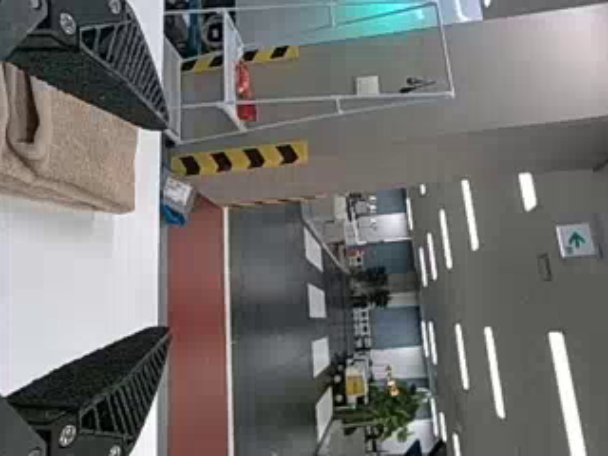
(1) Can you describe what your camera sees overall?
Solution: The view is turned on its side, with two black gripper fingers and a folded brown cloth on a white surface at the left. Beyond that are a pale metal frame, a pillar with yellow and black striped tape, and a large room with plants in the distance. A green and white arrow sign hangs near the ceiling.
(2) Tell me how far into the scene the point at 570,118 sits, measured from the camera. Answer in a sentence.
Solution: That's 203 cm.
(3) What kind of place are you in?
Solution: I'm in a large indoor space with a grey and red floor and rows of ceiling lights.
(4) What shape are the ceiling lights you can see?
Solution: They are long, thin, straight strips.
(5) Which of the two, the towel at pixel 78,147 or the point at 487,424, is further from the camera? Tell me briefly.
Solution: the point at 487,424
